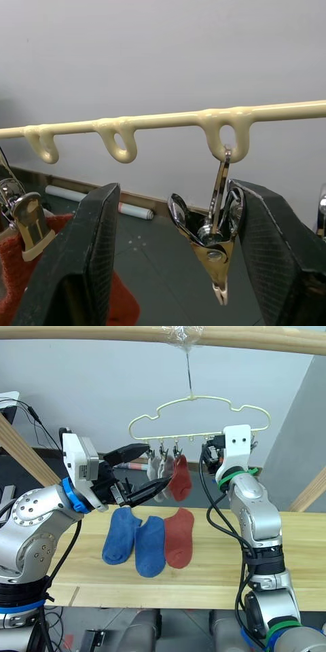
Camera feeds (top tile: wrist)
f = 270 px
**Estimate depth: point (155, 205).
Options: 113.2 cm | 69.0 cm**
113.2 cm

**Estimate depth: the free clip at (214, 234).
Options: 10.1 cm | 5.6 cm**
10.1 cm

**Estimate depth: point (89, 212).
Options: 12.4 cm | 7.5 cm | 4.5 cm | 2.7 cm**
7.5 cm

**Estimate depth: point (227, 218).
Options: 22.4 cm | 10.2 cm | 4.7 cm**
10.2 cm

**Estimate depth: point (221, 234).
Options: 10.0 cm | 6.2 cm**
10.0 cm

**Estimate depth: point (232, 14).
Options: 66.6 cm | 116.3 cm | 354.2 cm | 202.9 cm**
66.6 cm

